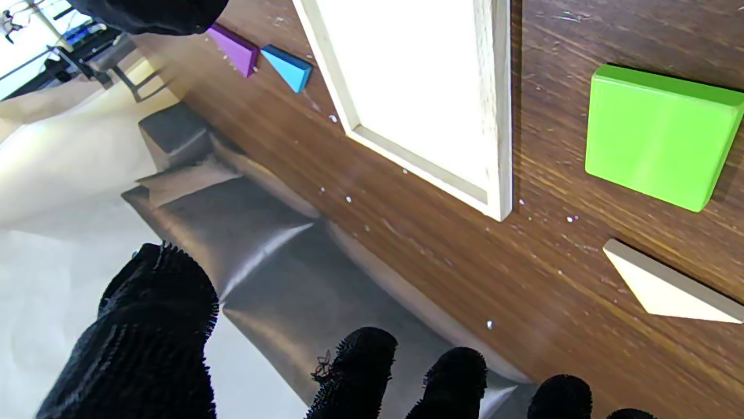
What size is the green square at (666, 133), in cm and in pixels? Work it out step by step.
Real size ≈ 5.0 cm
Endpoints: (590, 105), (726, 155)
Apparent size = √((726 − 590)² + (155 − 105)²) = 145 px
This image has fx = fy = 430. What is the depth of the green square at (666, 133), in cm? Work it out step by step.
Distance = focal length × real size / apparent size = 430 × 5.0 / 145 = 14.8 cm
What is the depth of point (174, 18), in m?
0.287
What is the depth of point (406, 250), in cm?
51.0
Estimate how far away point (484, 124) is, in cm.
22.2
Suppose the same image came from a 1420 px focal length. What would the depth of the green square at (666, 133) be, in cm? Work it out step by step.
Distance = focal length × real size / apparent size = 1420 × 5.0 / 145 = 49.0 cm
